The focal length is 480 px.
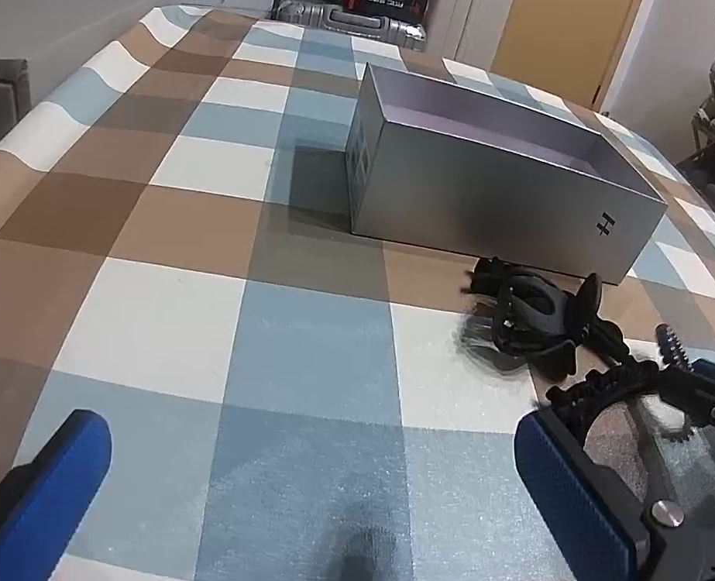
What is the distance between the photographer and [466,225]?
0.795 ft

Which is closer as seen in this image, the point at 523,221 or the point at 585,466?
the point at 585,466

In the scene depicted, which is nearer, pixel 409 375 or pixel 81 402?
pixel 81 402

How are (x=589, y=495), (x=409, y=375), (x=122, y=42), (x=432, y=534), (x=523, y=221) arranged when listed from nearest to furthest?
1. (x=589, y=495)
2. (x=432, y=534)
3. (x=409, y=375)
4. (x=523, y=221)
5. (x=122, y=42)

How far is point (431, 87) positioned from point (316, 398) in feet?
0.700

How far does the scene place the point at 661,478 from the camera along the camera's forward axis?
0.173 meters

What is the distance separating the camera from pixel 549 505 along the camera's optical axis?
90 mm

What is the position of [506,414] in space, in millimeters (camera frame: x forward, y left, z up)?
(182, -61, -50)

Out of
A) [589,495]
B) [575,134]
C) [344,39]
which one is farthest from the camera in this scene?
[344,39]

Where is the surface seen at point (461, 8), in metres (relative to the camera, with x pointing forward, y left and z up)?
(1.440, -0.386, 0.980)

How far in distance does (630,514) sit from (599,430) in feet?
0.443

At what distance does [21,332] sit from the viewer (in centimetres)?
14.8

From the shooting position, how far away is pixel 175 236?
210 mm

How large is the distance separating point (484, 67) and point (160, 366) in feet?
5.846

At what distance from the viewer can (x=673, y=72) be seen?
1.763m

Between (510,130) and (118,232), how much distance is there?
0.837ft

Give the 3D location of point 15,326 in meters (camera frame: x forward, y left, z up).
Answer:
(0.149, 0.131, -0.015)

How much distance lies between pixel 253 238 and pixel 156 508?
0.442ft

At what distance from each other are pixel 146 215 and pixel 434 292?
14.5 cm

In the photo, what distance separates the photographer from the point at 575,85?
2187 millimetres

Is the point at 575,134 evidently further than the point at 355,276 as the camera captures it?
Yes

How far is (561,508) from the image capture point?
0.085 meters

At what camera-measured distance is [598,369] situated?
21.5cm
